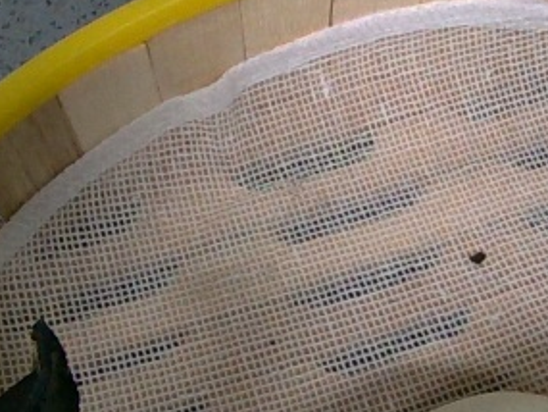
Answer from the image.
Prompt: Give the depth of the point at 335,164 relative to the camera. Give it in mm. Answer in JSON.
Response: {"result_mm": 148}

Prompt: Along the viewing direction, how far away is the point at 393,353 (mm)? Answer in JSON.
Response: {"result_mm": 133}

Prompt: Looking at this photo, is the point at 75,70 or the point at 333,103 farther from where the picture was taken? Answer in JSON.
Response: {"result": "point at 333,103"}

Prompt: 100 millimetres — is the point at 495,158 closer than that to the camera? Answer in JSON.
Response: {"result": false}

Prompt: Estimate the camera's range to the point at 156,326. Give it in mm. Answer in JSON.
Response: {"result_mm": 134}

